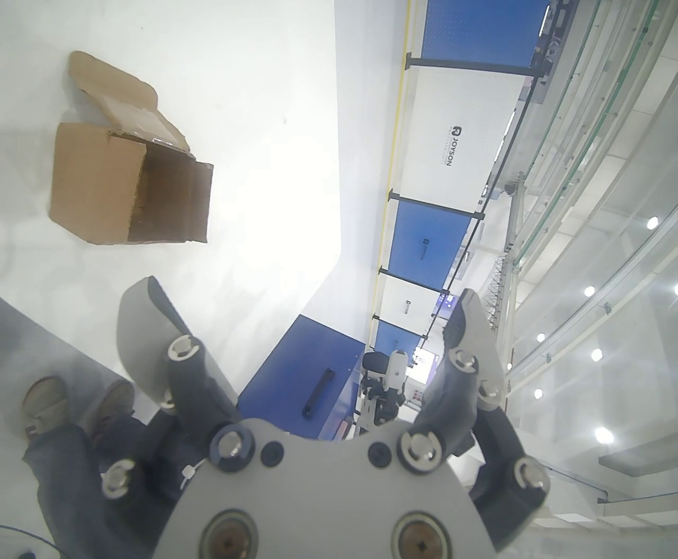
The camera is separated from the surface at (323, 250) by 0.74 meters.
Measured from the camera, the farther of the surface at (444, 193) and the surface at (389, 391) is the surface at (444, 193).
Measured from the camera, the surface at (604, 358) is 3.91 meters away.
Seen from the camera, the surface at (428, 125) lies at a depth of 2.78 meters.
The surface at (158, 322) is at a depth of 0.09 meters.
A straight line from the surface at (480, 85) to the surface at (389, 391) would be 3.14 meters long.
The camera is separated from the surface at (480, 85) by 2.31 meters.
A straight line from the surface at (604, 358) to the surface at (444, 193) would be 4.07 meters long.
